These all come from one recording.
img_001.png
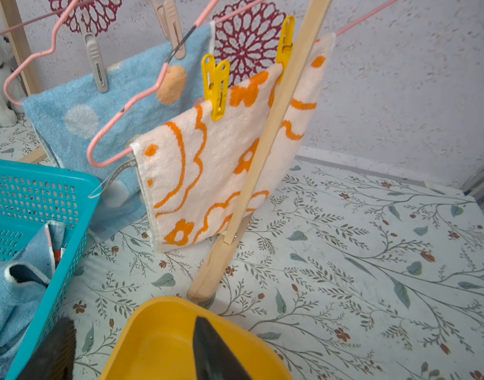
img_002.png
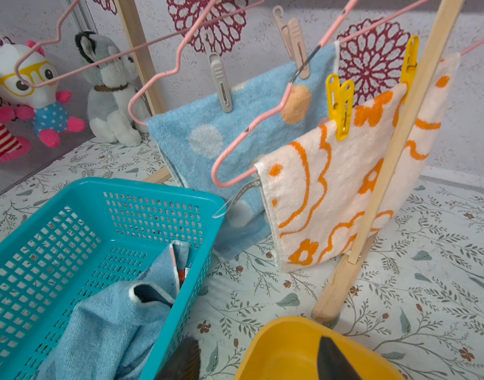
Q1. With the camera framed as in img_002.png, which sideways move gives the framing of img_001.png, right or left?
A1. right

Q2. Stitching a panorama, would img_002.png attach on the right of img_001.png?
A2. no

